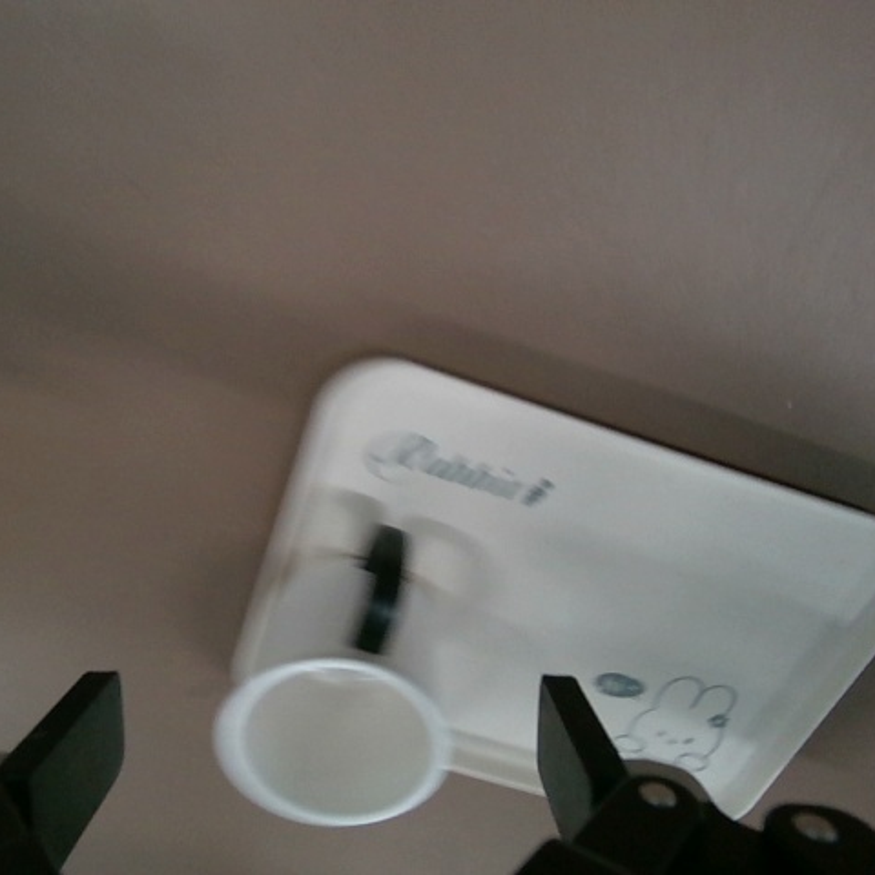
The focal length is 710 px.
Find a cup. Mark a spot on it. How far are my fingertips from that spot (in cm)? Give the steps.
Where the fingertips would meet: at (329, 712), depth ~ 16.4 cm
Cup: at (329, 739), depth ~ 34.0 cm
Ahead = object depth - fingertip depth = 34.0 - 16.4 = 17.6 cm
Right of the fingertips ~ -1.1 cm
Down from the fingertips ~ 8.0 cm
Distance = sqrt(ahead**2 + right**2 + down**2) = sqrt(17.6**2 + (-1.1)**2 + 8.0**2) = 19.4 cm
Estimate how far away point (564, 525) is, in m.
0.346
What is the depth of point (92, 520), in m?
0.360
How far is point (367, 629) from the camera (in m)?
0.293
